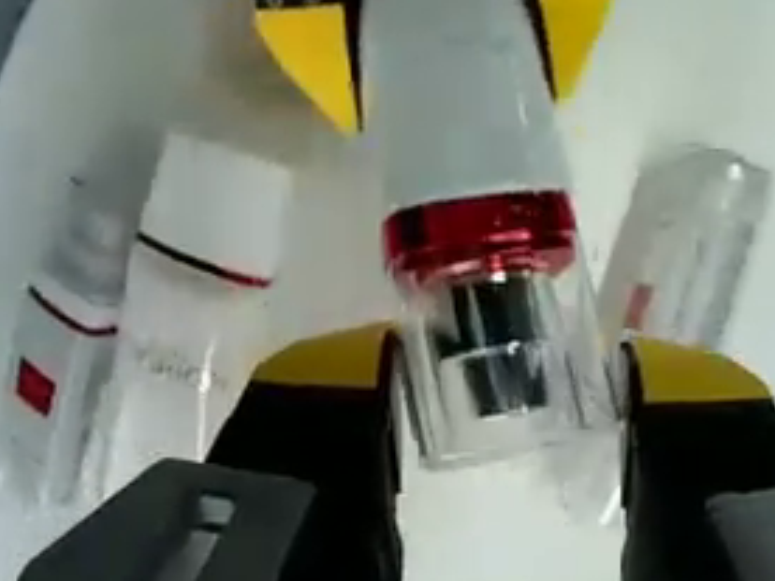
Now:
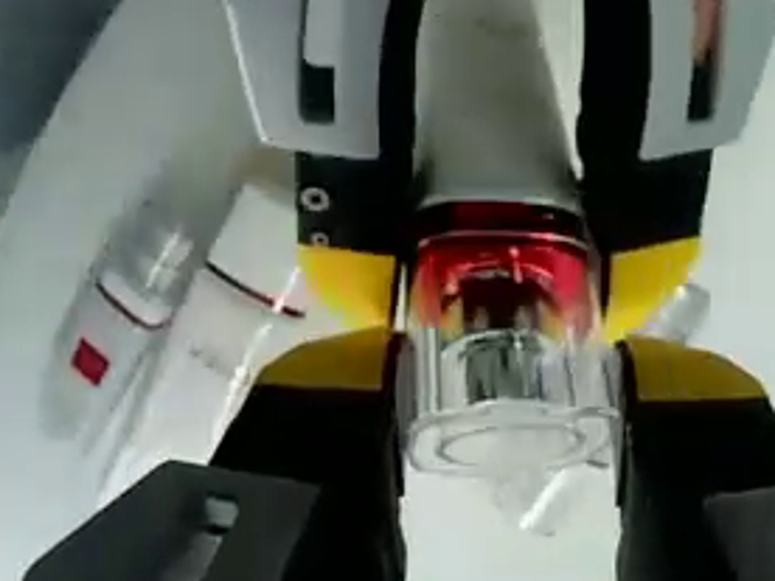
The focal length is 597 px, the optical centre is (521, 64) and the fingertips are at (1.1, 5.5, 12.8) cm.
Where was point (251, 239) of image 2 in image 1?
[186, 198]
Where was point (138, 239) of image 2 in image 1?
[73, 230]
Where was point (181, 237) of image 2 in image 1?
[113, 216]
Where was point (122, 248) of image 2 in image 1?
[56, 243]
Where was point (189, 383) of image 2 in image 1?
[142, 395]
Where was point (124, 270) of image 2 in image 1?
[60, 269]
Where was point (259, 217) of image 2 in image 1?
[189, 163]
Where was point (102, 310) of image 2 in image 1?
[41, 321]
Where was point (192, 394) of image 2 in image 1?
[147, 408]
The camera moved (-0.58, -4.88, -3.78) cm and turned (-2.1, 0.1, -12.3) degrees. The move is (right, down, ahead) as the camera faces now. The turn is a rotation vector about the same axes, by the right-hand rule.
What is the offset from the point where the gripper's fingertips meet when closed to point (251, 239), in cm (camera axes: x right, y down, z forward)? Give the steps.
Same point in image 1: (186, 198)
Lens distortion: too large to triangulate
Depth by eye ~ 17.7 cm
Right of the camera ~ -9.0 cm
Down from the camera ~ 5.8 cm
Offset = (right, down, depth) - fingertips = (-9.0, 5.8, 17.7) - (1.1, 5.5, 12.8) = (-10.1, 0.3, 4.9) cm
Between the fingers? no
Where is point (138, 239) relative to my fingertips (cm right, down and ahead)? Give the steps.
Same point in image 1: (73, 230)
Lens distortion: too large to triangulate
Depth by eye ~ 17.5 cm
Right of the camera ~ -13.7 cm
Down from the camera ~ 6.3 cm
Offset = (right, down, depth) - fingertips = (-13.7, 6.3, 17.5) - (1.1, 5.5, 12.8) = (-14.8, 0.8, 4.7) cm
Between the fingers? no
